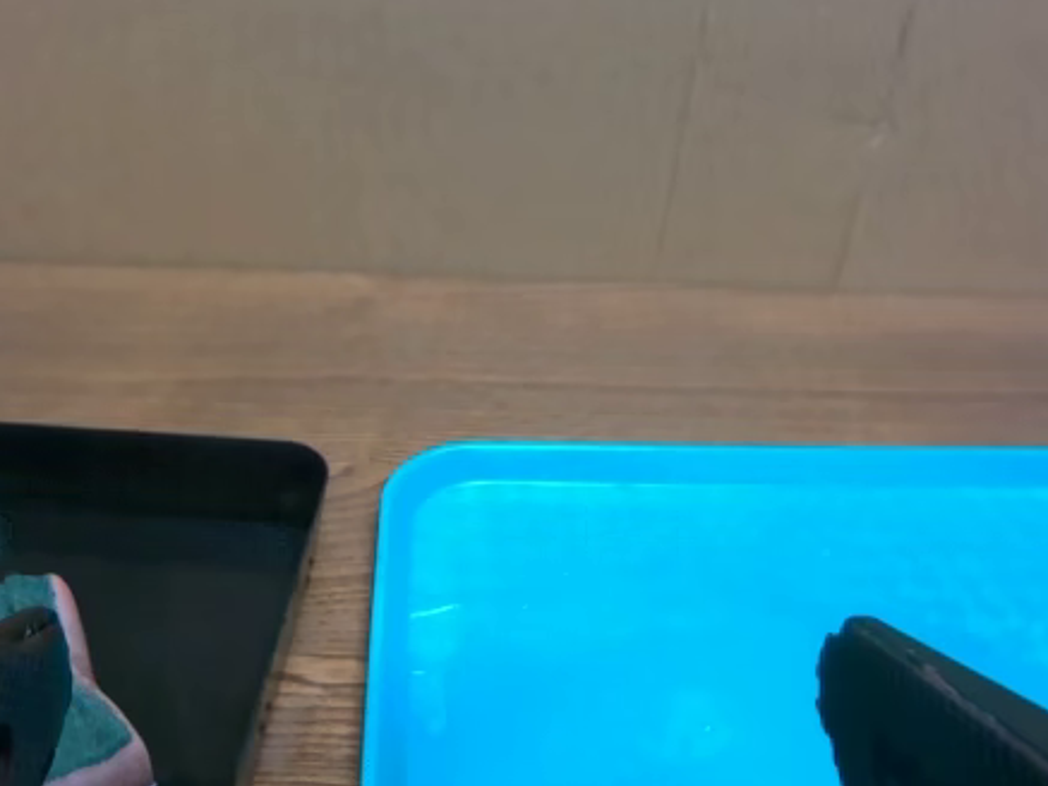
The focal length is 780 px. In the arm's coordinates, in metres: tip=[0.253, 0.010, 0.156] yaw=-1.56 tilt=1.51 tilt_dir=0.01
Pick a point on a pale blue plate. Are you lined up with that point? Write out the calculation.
Pale blue plate: at (619, 581)
Spot straight below the gripper: below the picture
Gap right in the picture ≈ 0.082 m
Gap up in the picture ≈ 0.180 m
Picture right, in the arm's axes = (cos(yaw), sin(yaw)) = (cos(-1.56), sin(-1.56)) = (0.011, -1.000)
Picture up, in the arm's axes = (-sin(yaw), cos(yaw)) = (1.000, 0.011)
Move = gap right * picture right + gap up * picture up = 0.082 * (0.011, -1.000) + 0.180 * (1.000, 0.011) = (0.181, -0.080) m
Goal = tip + move = (0.253, 0.010) + (0.181, -0.080) = (0.434, -0.070) m
Distance to move = sqrt(0.181^2 + (-0.080)^2) = 0.198 m
Lined up (within 0.02 m)? 0.198 >= 0.02, so no
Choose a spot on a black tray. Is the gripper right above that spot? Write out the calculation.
Black tray: at (166, 518)
Spot straight below the gripper: below the picture
Gap right in the picture ≈ -0.121 m
Gap up in the picture ≈ 0.209 m
Picture right, in the arm's axes = (cos(yaw), sin(yaw)) = (cos(-1.56), sin(-1.56)) = (0.011, -1.000)
Picture up, in the arm's axes = (-sin(yaw), cos(yaw)) = (1.000, 0.011)
Move = gap right * picture right + gap up * picture up = -0.121 * (0.011, -1.000) + 0.209 * (1.000, 0.011) = (0.208, 0.123) m
Goal = tip + move = (0.253, 0.010) + (0.208, 0.123) = (0.461, 0.133) m
Distance to move = sqrt(0.208^2 + 0.123^2) = 0.242 m
Lined up (within 0.02 m)? 0.242 >= 0.02, so no
